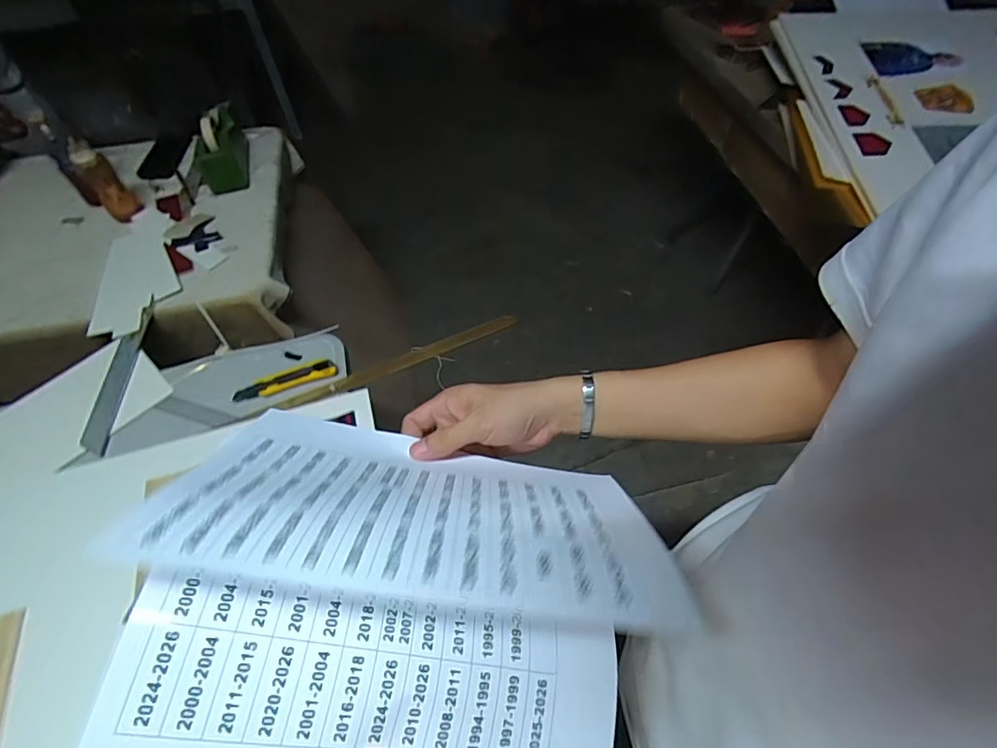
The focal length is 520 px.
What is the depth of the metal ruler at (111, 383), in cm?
86.9
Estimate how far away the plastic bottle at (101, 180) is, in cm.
106.2
